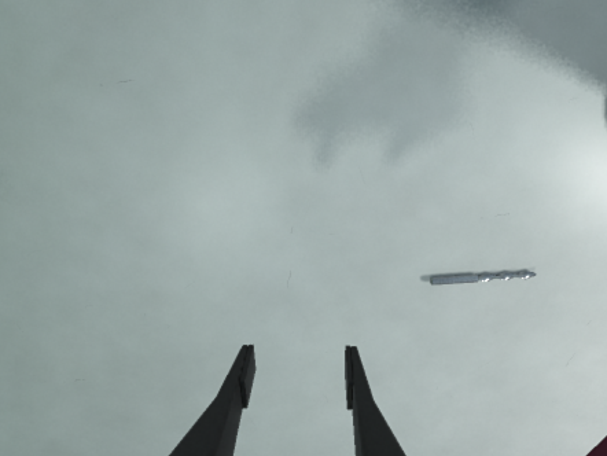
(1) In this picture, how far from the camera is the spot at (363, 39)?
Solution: about 191 mm
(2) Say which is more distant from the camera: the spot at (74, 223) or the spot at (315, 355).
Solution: the spot at (315, 355)
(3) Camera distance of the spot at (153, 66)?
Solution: about 200 mm
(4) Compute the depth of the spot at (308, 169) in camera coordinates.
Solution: about 229 mm
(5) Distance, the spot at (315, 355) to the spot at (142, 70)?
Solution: about 251 mm
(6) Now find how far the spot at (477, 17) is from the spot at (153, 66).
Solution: about 189 mm
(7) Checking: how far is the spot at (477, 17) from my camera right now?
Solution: about 184 mm
